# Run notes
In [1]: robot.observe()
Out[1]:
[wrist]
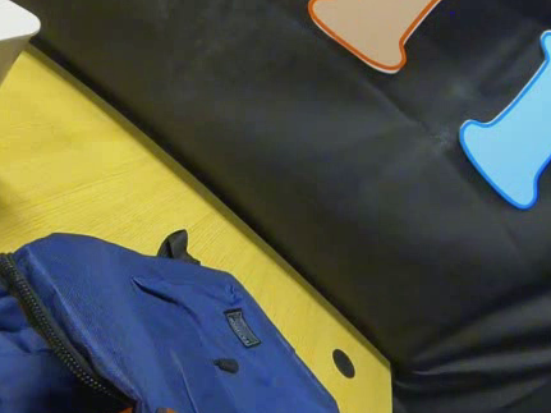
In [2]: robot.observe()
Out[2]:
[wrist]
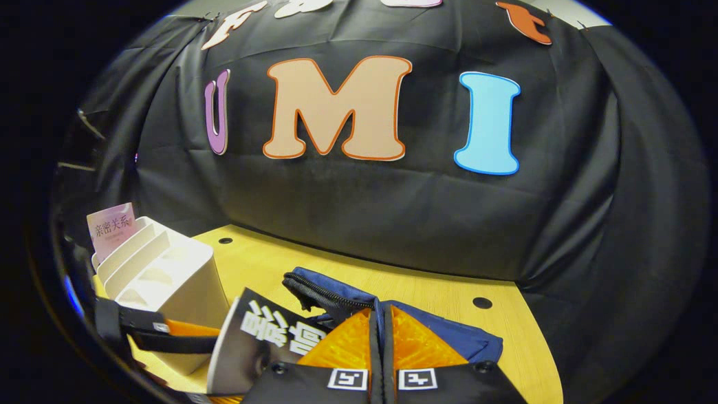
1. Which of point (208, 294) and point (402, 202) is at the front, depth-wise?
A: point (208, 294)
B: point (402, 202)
A
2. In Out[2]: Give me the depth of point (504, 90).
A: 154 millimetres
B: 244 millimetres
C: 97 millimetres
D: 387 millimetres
D
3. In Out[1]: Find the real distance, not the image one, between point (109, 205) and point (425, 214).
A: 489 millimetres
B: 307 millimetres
A
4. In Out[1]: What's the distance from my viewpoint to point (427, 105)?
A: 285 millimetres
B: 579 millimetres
B
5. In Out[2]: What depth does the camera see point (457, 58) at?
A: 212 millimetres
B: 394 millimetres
B
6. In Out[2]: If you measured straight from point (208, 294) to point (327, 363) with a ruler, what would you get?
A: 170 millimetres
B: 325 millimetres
B
